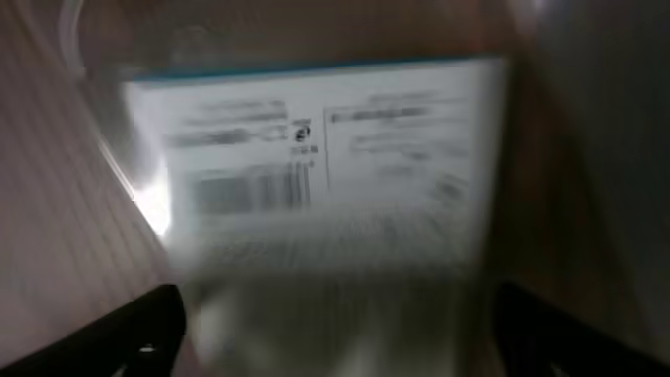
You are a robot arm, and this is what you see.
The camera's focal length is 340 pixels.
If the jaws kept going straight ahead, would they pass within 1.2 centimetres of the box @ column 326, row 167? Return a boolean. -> false
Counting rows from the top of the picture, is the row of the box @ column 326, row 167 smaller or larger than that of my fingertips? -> The row number is smaller for the box @ column 326, row 167.
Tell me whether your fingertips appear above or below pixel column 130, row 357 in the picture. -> The fingertips appear above pixel column 130, row 357 in the picture.
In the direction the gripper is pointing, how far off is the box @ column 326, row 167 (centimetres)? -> Looks like 5.3 centimetres.
